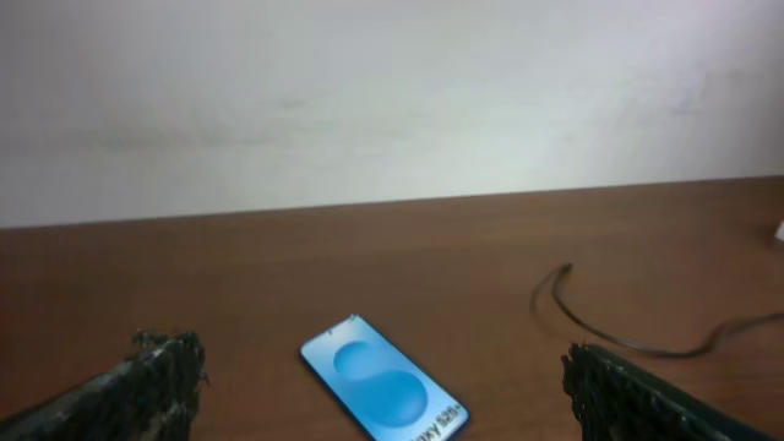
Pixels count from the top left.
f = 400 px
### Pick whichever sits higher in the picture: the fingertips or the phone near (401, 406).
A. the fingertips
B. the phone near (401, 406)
A. the fingertips

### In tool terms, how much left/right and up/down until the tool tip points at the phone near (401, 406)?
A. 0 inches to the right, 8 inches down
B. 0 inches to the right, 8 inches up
A. 0 inches to the right, 8 inches down

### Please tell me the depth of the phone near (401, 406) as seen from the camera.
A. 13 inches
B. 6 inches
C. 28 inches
A. 13 inches

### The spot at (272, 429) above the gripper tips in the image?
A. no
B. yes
A. no

